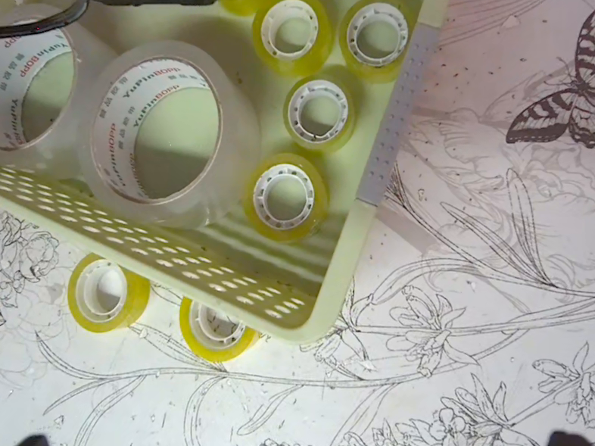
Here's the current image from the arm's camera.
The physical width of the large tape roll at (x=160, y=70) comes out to 10.3 cm.
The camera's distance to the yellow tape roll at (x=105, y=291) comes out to 33.3 cm.
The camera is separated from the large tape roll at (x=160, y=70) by 31.1 cm.
